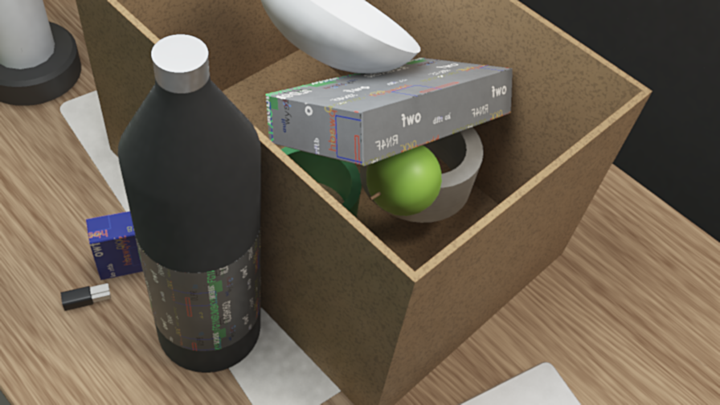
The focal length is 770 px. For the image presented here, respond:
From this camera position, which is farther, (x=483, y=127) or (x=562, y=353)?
(x=483, y=127)

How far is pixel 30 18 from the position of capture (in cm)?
75.0

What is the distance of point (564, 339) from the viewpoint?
0.699 m

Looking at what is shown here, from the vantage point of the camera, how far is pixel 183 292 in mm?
541

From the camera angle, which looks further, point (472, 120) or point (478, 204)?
point (478, 204)

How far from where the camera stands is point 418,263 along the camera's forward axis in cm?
72.8

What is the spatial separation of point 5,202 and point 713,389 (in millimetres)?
667

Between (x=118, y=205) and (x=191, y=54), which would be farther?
(x=118, y=205)

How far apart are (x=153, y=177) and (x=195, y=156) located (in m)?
0.030

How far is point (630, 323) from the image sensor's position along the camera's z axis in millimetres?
716

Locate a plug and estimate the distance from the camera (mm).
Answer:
(84, 296), 662 mm

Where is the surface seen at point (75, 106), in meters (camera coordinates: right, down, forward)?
(-0.296, -0.100, 0.808)

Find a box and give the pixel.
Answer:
(387,108)

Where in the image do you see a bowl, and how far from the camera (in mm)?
(342,36), 588 mm

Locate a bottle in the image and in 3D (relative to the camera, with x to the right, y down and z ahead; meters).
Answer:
(195, 210), at (-0.099, 0.005, 0.467)

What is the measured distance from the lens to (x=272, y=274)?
2.044 feet

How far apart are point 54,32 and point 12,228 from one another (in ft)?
0.766

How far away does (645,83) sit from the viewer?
0.974 meters

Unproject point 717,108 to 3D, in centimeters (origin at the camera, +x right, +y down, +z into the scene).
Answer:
(42.3, -11.2, 91.8)

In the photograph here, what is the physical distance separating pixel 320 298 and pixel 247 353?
11.5cm

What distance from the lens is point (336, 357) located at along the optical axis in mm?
614
